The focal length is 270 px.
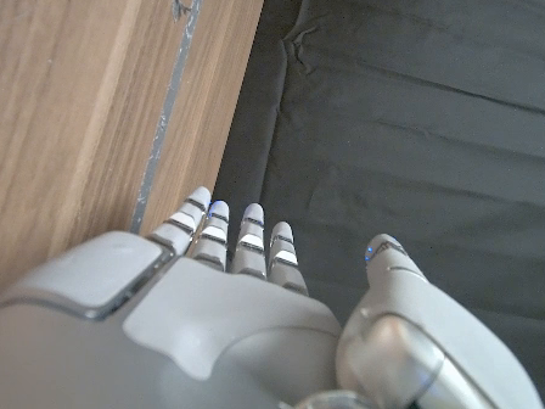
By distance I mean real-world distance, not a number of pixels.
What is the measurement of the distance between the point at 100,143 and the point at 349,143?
1.417 ft

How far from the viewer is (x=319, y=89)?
1.688ft

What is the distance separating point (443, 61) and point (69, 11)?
23.55 inches

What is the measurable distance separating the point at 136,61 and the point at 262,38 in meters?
0.400

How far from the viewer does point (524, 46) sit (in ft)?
1.717

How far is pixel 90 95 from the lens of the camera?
0.150 metres

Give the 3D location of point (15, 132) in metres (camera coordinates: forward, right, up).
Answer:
(0.114, -0.107, 0.028)

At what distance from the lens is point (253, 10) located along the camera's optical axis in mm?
469

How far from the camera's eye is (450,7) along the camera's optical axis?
1.720ft

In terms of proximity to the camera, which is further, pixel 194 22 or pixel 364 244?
pixel 364 244

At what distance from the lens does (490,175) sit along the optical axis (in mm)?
515

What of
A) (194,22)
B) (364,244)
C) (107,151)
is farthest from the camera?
(364,244)

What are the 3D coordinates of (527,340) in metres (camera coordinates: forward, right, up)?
(0.511, 0.494, -0.243)

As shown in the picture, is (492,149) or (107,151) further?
(492,149)

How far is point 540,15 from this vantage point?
1.724 ft

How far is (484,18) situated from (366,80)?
0.254 m

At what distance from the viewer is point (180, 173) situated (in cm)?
31.6

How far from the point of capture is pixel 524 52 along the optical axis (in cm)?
52.3

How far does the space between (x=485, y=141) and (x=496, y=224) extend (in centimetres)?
14.8

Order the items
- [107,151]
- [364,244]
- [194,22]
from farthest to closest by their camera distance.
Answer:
1. [364,244]
2. [194,22]
3. [107,151]

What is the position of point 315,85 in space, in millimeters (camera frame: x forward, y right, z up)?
(515, 82, 205)

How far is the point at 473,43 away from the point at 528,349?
556 mm
